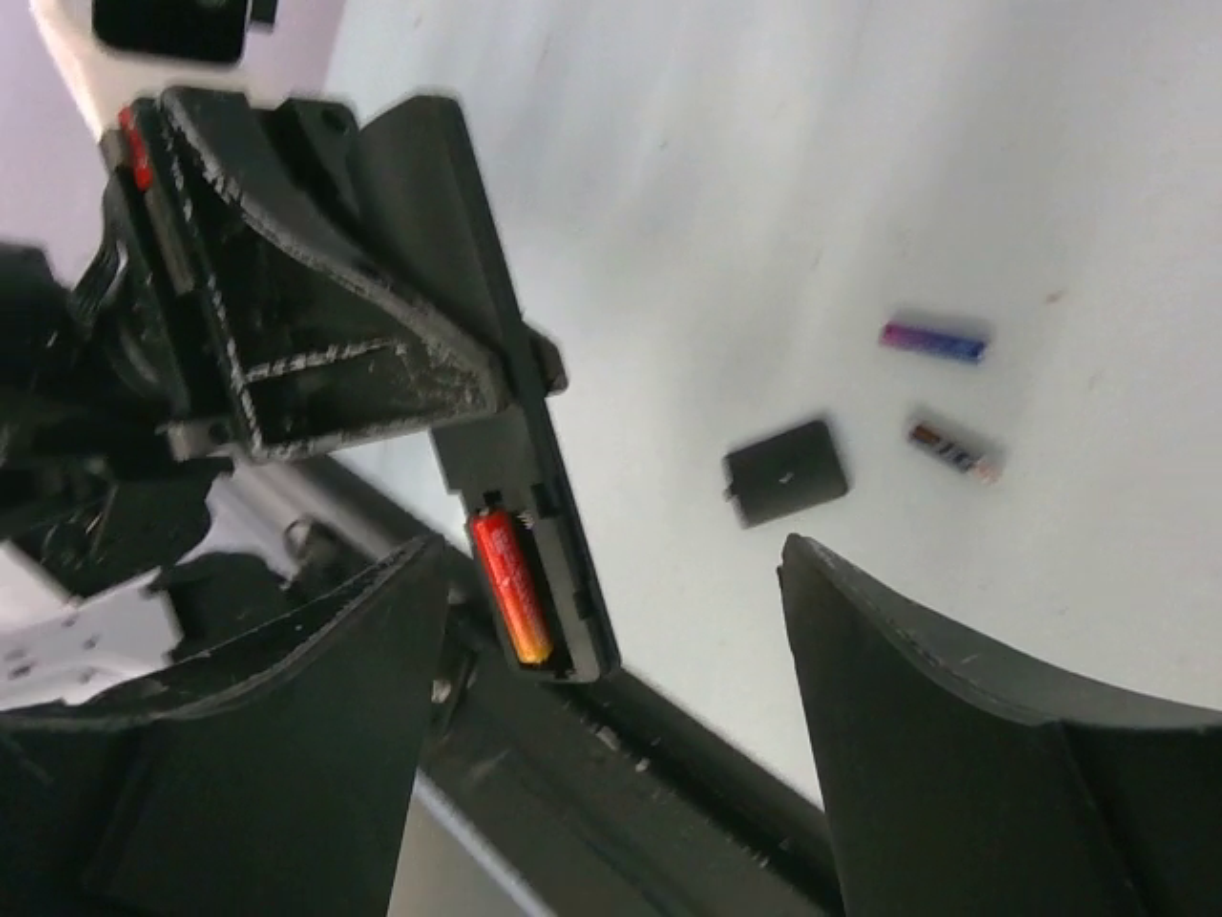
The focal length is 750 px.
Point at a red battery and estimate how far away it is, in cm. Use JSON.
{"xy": [493, 530], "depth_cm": 19.0}
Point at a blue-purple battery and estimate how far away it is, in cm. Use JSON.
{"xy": [898, 335], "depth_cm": 32.5}
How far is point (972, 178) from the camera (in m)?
0.316
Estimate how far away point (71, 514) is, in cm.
27.4
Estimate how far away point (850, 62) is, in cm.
34.9
